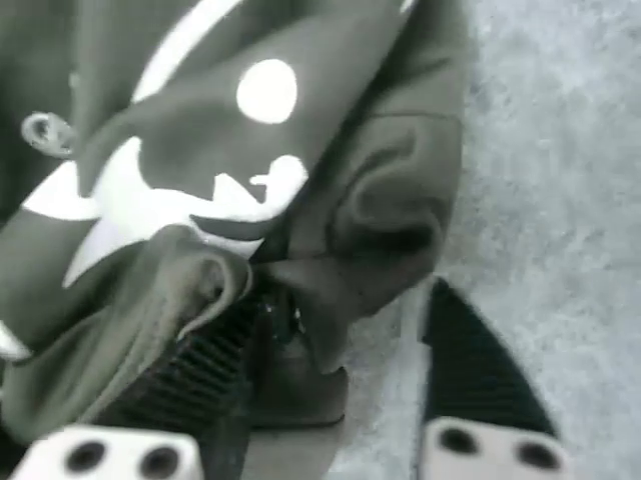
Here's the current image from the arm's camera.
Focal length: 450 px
Measured from the camera, the closer of pixel x=348, y=370 and pixel x=186, y=377 is pixel x=186, y=377.
Measured from the camera, the closer of pixel x=251, y=61 and pixel x=523, y=198 is pixel x=251, y=61.
Pixel x=371, y=193 sits 4 in from the camera.
The z-distance from the camera to pixel x=219, y=329 is 4 in.
In camera coordinates, pixel x=432, y=81 has a depth of 4 in.
The estimated distance from pixel x=219, y=329 to pixel x=432, y=81 is 3 in.
